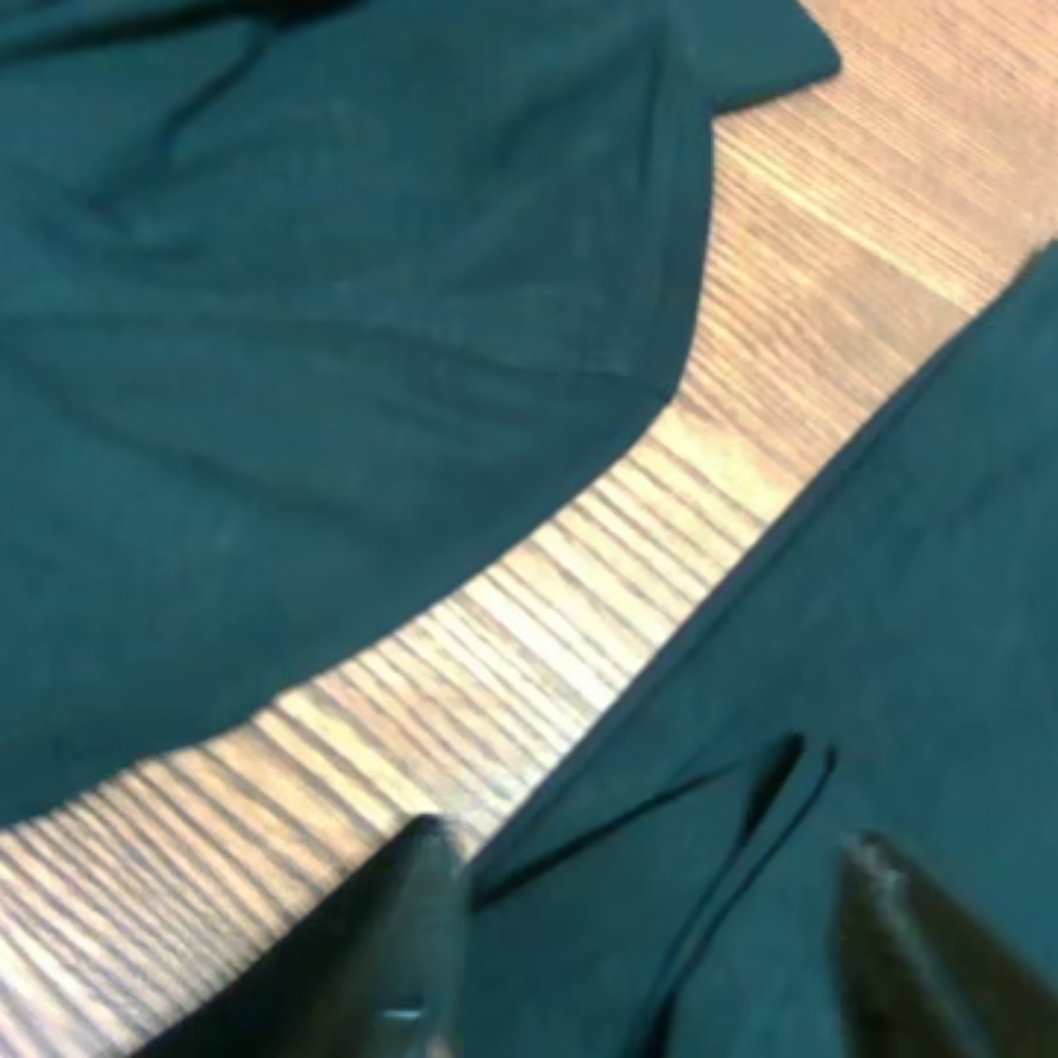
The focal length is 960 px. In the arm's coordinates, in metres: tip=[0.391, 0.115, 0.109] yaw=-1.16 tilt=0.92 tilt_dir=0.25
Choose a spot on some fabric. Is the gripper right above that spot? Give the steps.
Fabric: pixel (204, 277)
Where the gripper would land: (537, 928)
Gap right in the picture ≈ -0.088 m
Gap up in the picture ≈ 0.138 m
Picture right, in the arm's axes = (cos(yaw), sin(yaw)) = (cos(-1.16), sin(-1.16)) = (0.399, -0.917)
Picture up, in the arm's axes = (-sin(yaw), cos(yaw)) = (0.917, 0.399)
Move = gap right · picture right + gap up · picture up = -0.088 · (0.399, -0.917) + 0.138 · (0.917, 0.399) = (0.091, 0.136) m
New position = tip + move = (0.391, 0.115) + (0.091, 0.136) = (0.482, 0.251) m
Distance to move = √(0.091² + 0.136²) = 0.164 m
Lined up (within 0.02 m)? 0.164 ≥ 0.02, so no
